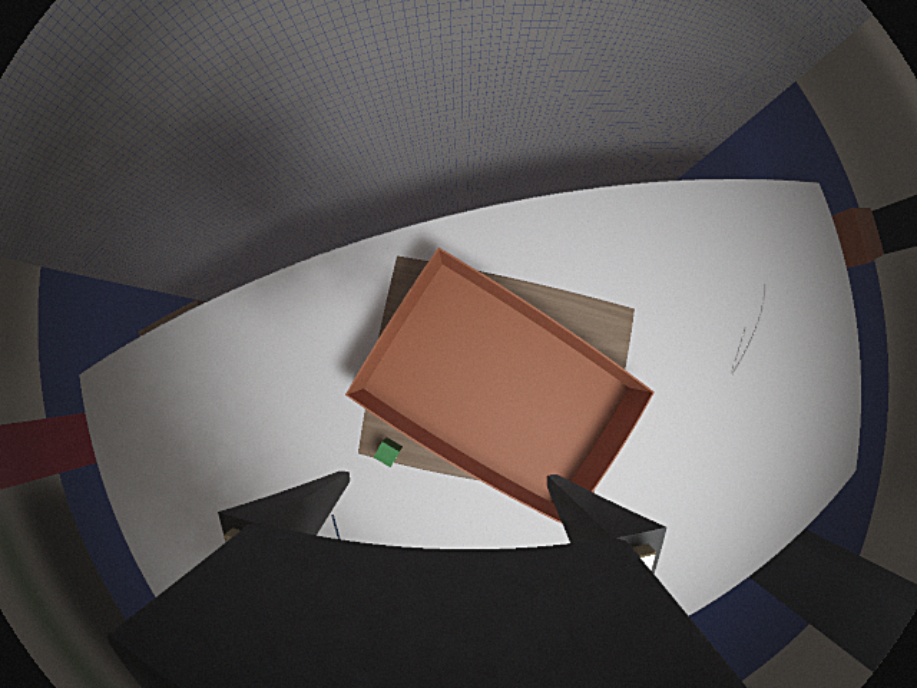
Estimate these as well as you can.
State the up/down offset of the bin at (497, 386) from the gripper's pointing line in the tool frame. Moving 21 millimetres up aligns it.
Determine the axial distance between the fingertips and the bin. About 246 millimetres, forward only.
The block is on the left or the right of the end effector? Hmm, left.
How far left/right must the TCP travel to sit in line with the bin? It comes to 48 millimetres right.
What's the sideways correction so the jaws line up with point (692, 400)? Around 349 millimetres right.
